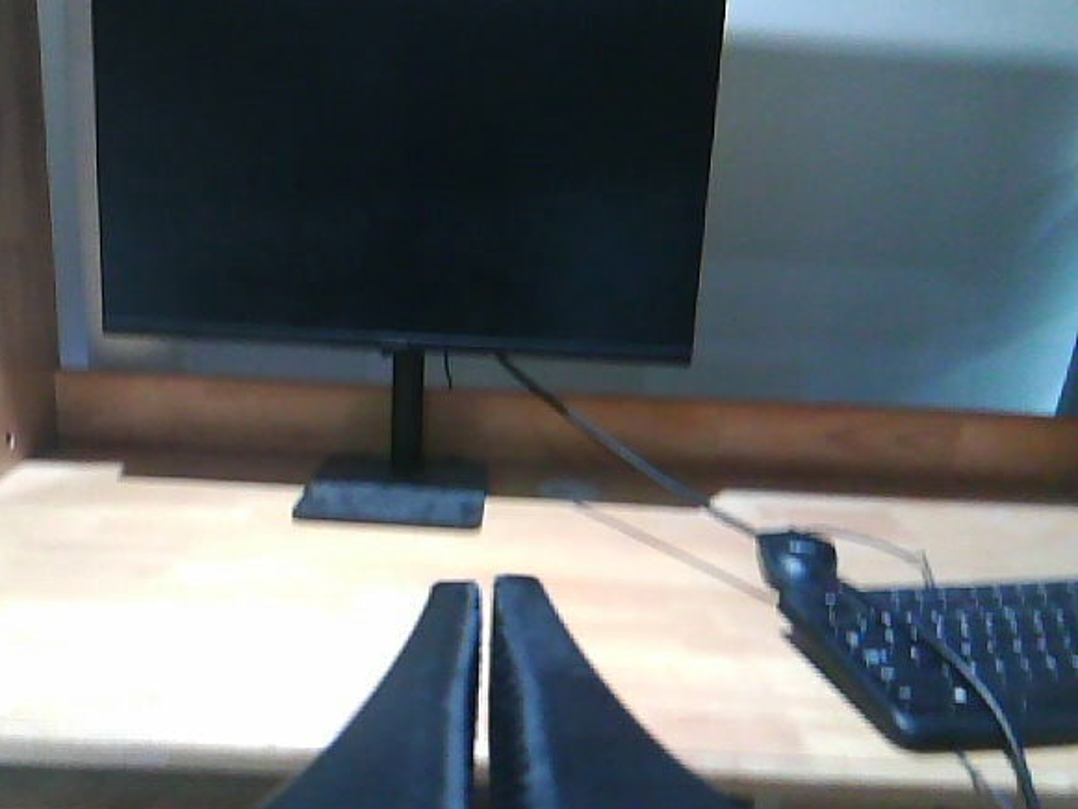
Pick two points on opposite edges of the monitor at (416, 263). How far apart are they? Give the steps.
Real size: about 53.8 cm
Opposite edges: (101, 263), (700, 263)
Size in pixels = 700 - 101 = 599 px
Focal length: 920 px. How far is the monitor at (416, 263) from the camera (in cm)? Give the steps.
Distance from the camera = focal length * real size / size in pixels = 920 * 53.8 / 599 = 82.6 cm
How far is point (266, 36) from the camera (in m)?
0.776
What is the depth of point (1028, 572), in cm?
82.7
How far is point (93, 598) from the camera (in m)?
0.646
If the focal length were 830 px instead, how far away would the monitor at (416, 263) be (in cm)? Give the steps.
Distance from the camera = focal length * real size / size in pixels = 830 * 53.8 / 599 = 74.5 cm
